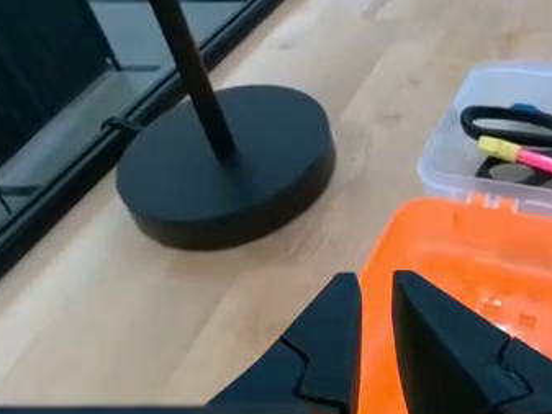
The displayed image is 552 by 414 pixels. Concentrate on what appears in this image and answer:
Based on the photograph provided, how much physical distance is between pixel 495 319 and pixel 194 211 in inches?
7.32

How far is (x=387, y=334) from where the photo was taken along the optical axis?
265mm

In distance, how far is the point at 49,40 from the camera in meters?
2.338

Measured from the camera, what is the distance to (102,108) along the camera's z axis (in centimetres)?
245.6

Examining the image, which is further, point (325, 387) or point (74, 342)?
point (74, 342)

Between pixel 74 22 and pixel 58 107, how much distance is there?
39.1 centimetres

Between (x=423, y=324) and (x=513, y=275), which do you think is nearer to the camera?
(x=423, y=324)

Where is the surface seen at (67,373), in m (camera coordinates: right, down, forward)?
(-0.117, 0.094, 0.311)

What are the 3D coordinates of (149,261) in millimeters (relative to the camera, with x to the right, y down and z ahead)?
(-81, 35, 354)

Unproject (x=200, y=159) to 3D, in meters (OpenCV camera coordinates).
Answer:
(-0.051, -0.033, 0.373)

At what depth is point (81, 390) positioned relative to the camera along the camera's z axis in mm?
301

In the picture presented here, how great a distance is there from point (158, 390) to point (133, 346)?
0.115 feet

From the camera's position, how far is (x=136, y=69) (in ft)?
8.480

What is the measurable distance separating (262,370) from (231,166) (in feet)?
0.973

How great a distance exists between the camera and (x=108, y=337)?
0.320 meters

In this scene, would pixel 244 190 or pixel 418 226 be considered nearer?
pixel 418 226

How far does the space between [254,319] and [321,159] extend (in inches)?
4.50

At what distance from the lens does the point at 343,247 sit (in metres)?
0.318

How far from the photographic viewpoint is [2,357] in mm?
333

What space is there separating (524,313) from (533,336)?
0.013 m

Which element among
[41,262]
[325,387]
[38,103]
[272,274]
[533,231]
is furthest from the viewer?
[38,103]

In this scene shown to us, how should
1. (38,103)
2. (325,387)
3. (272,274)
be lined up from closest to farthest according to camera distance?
(325,387) < (272,274) < (38,103)

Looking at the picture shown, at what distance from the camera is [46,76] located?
2.346 meters
